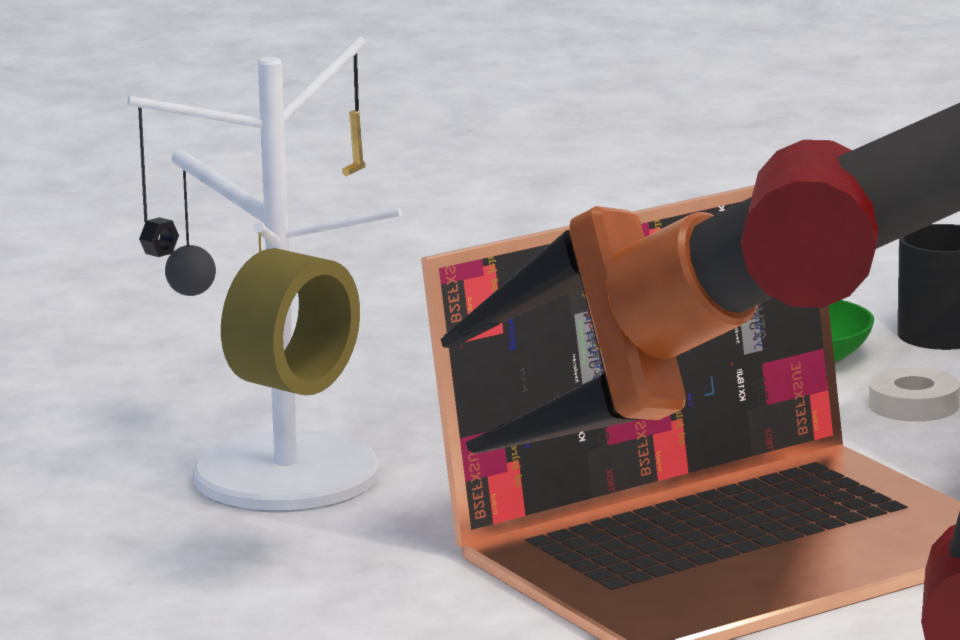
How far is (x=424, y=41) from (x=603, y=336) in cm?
184.6

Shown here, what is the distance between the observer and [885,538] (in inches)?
108.27

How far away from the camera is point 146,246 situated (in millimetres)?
2817

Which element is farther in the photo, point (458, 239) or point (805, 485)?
point (458, 239)

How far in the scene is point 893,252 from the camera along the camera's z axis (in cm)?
340.2

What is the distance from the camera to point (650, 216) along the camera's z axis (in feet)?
9.24

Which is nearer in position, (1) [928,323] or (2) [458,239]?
(1) [928,323]

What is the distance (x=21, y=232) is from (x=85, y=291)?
0.19 meters

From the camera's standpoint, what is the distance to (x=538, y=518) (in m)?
2.79

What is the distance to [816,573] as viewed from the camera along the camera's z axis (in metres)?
2.69

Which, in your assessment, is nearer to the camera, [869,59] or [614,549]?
[614,549]

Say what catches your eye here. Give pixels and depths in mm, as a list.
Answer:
- nut (152, 237): 2810 mm
- hex key (355, 145): 2908 mm

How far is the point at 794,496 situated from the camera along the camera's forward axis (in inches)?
111.40

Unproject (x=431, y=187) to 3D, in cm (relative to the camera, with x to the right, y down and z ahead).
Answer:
(-4.6, -12.5, 361.5)

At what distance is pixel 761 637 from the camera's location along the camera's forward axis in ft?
8.60

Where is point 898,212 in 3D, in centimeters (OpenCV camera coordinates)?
(24.2, -6.2, 221.4)

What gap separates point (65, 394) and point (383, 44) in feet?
3.58

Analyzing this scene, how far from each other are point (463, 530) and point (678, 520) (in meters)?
0.16
